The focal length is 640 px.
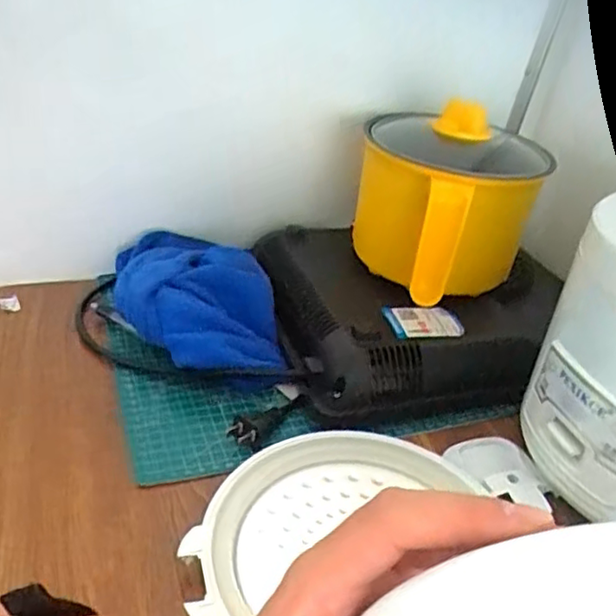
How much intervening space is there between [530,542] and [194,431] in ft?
1.09

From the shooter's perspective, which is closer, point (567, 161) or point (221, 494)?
point (221, 494)

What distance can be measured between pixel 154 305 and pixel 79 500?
7.11 inches

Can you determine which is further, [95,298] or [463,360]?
[95,298]

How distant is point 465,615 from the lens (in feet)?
0.70

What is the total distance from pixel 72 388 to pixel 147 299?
9.6 cm

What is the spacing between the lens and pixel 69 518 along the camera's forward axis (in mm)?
414

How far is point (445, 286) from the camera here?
541 millimetres

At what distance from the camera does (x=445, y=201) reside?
504mm

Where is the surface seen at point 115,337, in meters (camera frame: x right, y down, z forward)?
(-0.176, 0.027, 0.585)

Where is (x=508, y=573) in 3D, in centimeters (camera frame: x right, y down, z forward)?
(6.2, 8.2, 19.9)

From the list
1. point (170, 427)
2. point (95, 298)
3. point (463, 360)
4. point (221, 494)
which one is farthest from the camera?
point (95, 298)

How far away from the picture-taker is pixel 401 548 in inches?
8.12

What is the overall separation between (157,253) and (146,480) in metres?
0.23

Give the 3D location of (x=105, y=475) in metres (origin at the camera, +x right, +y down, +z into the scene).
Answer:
(-0.143, 0.118, 0.452)

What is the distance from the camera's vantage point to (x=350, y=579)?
0.703 feet

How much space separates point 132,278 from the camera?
0.56m

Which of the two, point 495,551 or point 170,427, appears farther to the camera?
point 170,427

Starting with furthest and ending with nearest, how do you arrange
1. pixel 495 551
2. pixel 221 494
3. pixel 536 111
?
1. pixel 536 111
2. pixel 221 494
3. pixel 495 551

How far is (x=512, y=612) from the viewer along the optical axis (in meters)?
0.21

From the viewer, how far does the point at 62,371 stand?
0.55 metres

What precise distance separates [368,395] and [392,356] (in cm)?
3.8

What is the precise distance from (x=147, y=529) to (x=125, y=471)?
0.06 meters
